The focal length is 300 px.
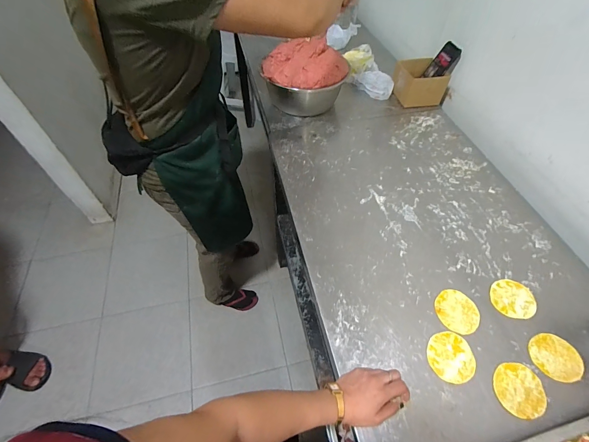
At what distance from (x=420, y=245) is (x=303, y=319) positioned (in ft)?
1.47

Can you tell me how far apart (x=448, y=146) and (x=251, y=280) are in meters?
1.04

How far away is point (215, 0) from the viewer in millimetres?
486

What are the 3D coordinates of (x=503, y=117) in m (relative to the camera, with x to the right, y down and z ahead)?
(0.581, -0.288, 0.824)

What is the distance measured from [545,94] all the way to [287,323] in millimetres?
1181

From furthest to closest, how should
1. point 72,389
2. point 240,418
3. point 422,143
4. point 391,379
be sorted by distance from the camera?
point 72,389
point 422,143
point 391,379
point 240,418

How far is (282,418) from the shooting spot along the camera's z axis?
378 mm

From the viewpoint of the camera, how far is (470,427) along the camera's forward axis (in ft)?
1.57

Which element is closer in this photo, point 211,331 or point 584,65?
point 584,65

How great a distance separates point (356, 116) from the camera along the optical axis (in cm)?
97.2

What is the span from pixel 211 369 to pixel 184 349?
14.9cm

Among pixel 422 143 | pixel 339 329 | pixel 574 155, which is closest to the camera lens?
pixel 339 329

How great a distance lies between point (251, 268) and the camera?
59.05 inches

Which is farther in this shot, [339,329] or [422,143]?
[422,143]

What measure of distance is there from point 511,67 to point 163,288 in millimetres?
1574

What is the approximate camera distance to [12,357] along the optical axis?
121.5 cm

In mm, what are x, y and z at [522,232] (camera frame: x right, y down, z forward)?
(546, 27, 708)

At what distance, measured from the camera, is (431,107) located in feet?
3.32

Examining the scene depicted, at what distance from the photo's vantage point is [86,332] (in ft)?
4.48

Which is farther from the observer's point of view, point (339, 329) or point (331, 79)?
point (331, 79)

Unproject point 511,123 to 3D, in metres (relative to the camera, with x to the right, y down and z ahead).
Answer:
(0.588, -0.262, 0.801)

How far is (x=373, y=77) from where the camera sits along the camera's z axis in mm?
1064

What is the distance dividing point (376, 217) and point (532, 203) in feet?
1.43
